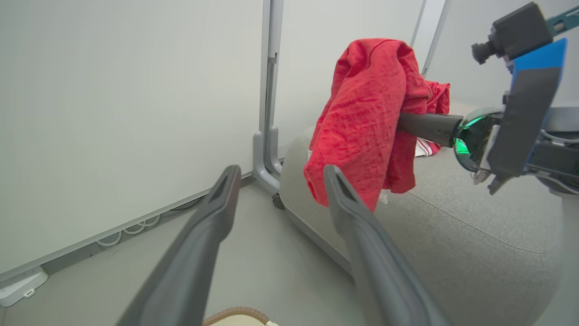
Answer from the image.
[INFO] camera depth of the point at (308, 260): 625 mm
[INFO] camera proximity the point at (322, 48) vs the point at (120, 127): the point at (120, 127)
[INFO] farther target (the point at (314, 310), the point at (285, 32)): the point at (285, 32)
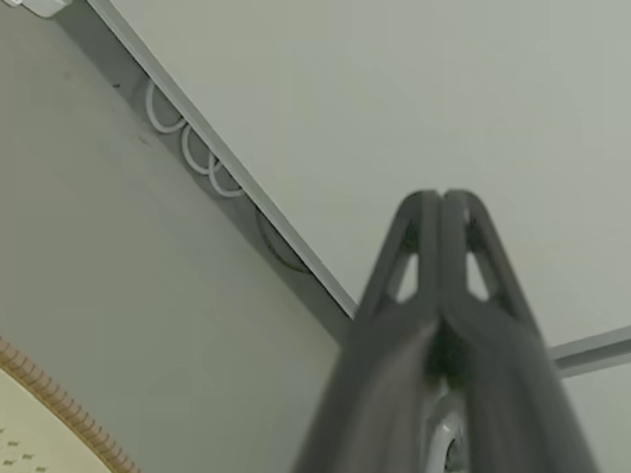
[INFO] camera depth of the point at (144, 276): 746 mm
[INFO] camera proximity the point at (60, 420) vs the point at (254, 462): the point at (60, 420)
[INFO] farther target (the point at (198, 302), the point at (59, 218)): the point at (198, 302)
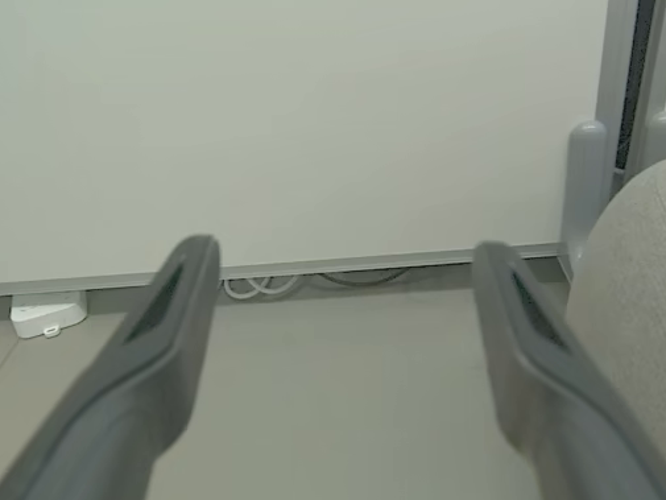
[INFO] camera depth of the point at (215, 445): 697 mm
[INFO] camera proximity the point at (592, 251) vs the point at (259, 226): the point at (592, 251)
